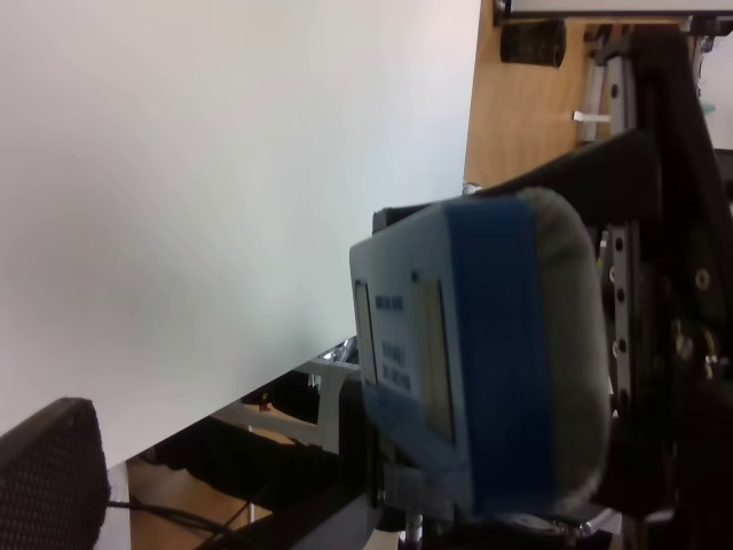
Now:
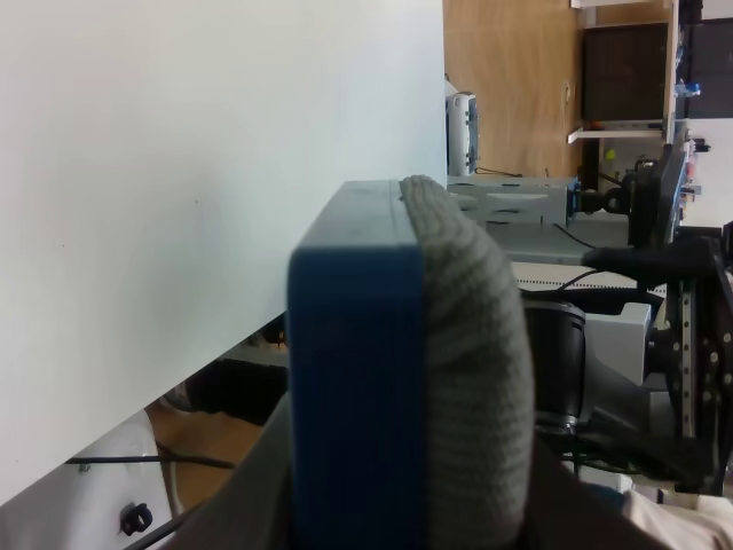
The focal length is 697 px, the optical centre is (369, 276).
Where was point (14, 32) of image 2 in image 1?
[91, 58]
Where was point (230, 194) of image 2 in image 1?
[259, 244]
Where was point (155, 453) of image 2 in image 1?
[127, 499]
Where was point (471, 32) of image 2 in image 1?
[478, 129]
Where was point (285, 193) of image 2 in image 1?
[308, 251]
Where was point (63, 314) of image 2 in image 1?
[86, 338]
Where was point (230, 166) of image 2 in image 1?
[263, 217]
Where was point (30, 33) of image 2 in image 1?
[105, 62]
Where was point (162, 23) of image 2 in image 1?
[224, 73]
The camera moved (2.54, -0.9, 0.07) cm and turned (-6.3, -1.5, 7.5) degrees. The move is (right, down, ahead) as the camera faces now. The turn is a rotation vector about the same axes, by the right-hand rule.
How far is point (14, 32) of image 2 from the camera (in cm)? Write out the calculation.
Same point in image 1: (91, 58)
Lens distortion: small
Corrected for the turn = (91, 58) rotated by (6.3, 1.5, -7.5) degrees = (70, 12)
Parallax in x = 70 - 14 = 56 px
Pixels from centre = 70 - 369 = -299 px
Depth = (focal length * move right - pixels from centre * move ahead) / parallax = (697 * 2.54 - (-299) * 0.07) / 56 = (1770.38 - (-20.93)) / 56 = 1791.31 / 56 = 32.0 cm
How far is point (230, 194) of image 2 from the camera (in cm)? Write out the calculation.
Same point in image 1: (259, 244)
Lens distortion: small
Corrected for the turn = (259, 244) rotated by (6.3, 1.5, -7.5) degrees = (268, 181)
Parallax in x = 268 - 230 = 38 px
Pixels from centre = 268 - 369 = -101 px
Depth = (focal length * move right - pixels from centre * move ahead) / parallax = (697 * 2.54 - (-101) * 0.07) / 38 = (1770.38 - (-7.07)) / 38 = 1777.45 / 38 = 46.8 cm
